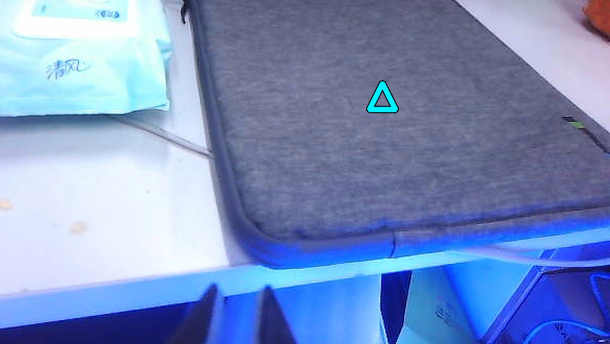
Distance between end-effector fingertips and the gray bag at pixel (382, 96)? 25.2 cm
